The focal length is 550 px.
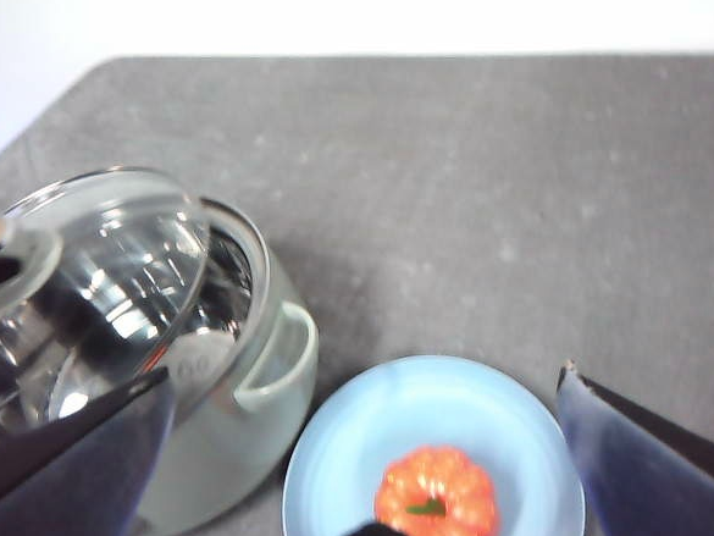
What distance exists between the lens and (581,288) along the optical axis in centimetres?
46.5

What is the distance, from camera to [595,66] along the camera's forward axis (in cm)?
65.8

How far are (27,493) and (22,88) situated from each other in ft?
4.07

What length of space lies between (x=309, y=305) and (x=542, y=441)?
0.24 metres

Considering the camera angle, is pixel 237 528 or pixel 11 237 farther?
pixel 237 528

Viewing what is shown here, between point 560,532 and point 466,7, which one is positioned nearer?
point 560,532

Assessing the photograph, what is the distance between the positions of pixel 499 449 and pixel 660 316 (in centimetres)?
17.0

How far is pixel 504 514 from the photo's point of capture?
365mm

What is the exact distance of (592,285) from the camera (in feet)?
1.52

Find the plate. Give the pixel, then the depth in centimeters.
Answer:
(479, 412), 41.2 centimeters

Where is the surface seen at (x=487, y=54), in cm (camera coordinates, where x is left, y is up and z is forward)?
(-17.1, 28.0, 72.5)

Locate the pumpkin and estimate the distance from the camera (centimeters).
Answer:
(437, 507), 32.5 centimeters

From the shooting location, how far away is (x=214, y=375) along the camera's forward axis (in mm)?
325

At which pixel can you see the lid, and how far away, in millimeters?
[101, 278], 463 millimeters

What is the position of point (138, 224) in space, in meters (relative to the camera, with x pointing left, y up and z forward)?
(0.179, 0.036, 0.458)

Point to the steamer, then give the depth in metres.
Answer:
(253, 375), 0.341 metres

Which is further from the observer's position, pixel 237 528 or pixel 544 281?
pixel 544 281

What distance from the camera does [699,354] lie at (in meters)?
0.41

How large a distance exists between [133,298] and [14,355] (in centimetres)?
9.6

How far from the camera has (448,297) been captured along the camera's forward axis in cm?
49.1

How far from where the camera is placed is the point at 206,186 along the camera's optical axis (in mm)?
673
